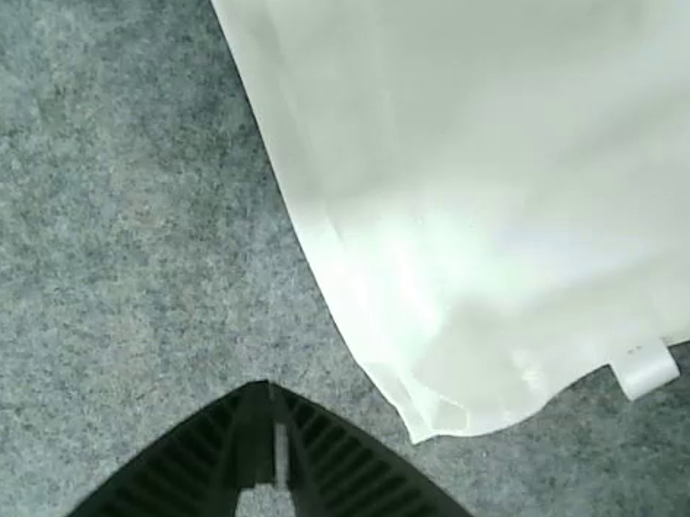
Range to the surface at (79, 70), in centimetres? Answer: The surface at (79, 70) sits about 14.7cm away.
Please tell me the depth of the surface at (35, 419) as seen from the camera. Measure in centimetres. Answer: Estimated at 17.7cm.
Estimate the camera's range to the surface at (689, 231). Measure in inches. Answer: 6.7in or so.
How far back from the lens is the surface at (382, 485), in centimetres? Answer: Depth: 9.6cm.
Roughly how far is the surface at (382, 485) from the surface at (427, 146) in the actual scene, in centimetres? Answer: Somewhere around 8.8cm.
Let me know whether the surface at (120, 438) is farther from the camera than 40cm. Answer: no
